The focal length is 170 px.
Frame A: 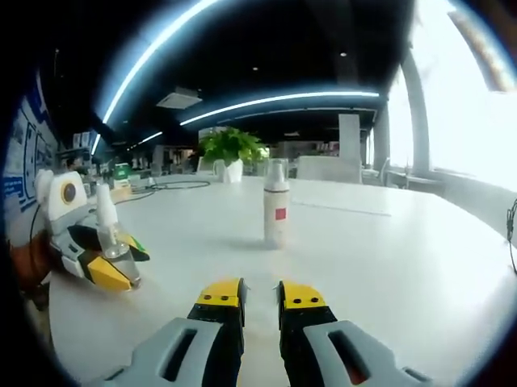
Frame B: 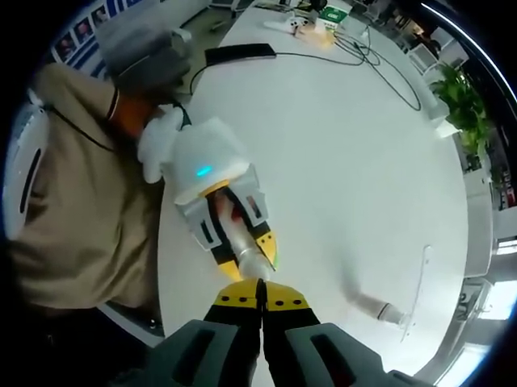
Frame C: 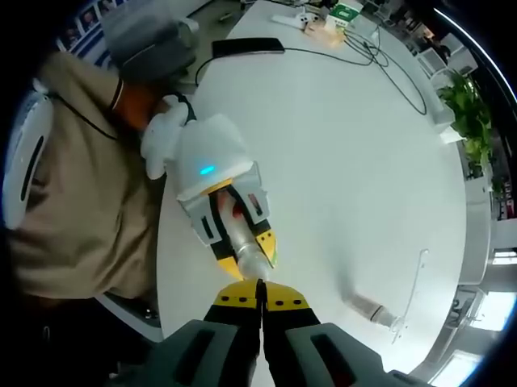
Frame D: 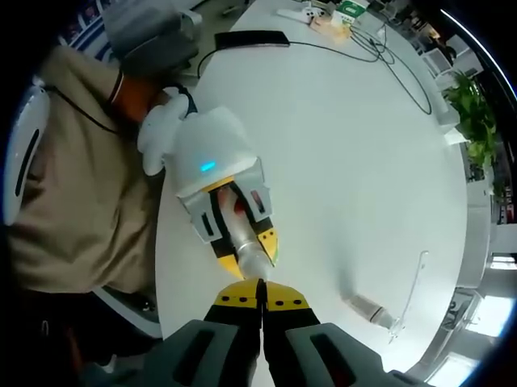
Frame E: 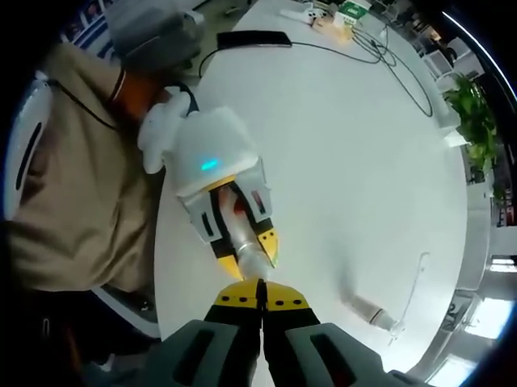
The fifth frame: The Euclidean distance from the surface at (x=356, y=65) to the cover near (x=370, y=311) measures 541 mm.
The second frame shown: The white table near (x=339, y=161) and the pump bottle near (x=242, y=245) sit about 209 mm from each other.
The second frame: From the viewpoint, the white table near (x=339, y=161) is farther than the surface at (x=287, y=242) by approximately 37 mm.
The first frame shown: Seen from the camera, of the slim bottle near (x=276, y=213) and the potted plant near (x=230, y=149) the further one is the potted plant.
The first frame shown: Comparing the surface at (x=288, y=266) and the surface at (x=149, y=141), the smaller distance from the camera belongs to the surface at (x=288, y=266).
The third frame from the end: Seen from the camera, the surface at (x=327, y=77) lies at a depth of 298 mm.
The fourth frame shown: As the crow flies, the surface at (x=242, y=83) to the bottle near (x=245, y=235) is 247 mm.
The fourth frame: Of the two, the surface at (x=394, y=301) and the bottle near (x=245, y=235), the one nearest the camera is the bottle near (x=245, y=235).
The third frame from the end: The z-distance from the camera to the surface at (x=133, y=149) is 237 mm.
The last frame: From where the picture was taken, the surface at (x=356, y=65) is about 302 mm away.
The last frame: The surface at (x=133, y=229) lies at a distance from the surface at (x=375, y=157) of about 437 mm.
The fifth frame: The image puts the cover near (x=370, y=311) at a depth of 172 mm.
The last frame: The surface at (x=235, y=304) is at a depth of 75 mm.
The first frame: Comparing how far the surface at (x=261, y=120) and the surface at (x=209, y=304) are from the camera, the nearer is the surface at (x=209, y=304).
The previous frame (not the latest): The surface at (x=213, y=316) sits 64 mm from the camera.
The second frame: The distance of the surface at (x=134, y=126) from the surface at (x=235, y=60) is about 249 mm.
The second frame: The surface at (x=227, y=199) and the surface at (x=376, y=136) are 337 mm apart.
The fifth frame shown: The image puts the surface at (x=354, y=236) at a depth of 247 mm.
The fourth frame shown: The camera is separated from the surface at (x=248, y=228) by 221 mm.
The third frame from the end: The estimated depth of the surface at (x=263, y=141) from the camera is 250 mm.
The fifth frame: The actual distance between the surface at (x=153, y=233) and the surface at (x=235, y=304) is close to 214 mm.
